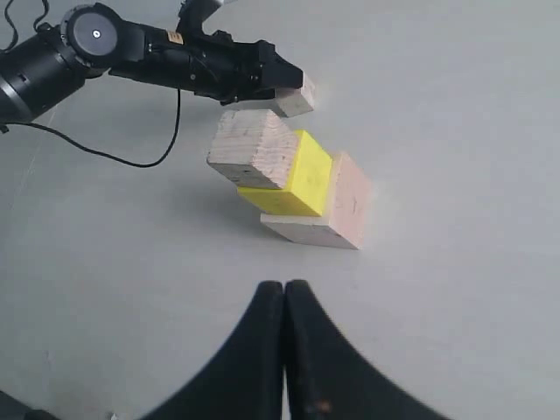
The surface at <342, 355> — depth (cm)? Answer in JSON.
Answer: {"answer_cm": 8.0}
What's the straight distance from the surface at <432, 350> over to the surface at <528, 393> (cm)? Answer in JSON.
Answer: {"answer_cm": 7.7}
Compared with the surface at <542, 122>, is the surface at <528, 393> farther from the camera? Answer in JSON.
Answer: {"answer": false}
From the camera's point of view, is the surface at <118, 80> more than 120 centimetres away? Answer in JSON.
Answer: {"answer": false}
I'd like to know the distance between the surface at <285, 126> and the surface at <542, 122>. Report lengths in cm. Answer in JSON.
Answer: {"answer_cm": 25.3}
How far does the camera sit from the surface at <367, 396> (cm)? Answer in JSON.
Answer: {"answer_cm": 6.6}
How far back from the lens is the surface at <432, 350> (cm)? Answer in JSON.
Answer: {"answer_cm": 38.7}
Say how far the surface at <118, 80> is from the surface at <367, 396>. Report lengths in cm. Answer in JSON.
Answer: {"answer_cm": 88.5}
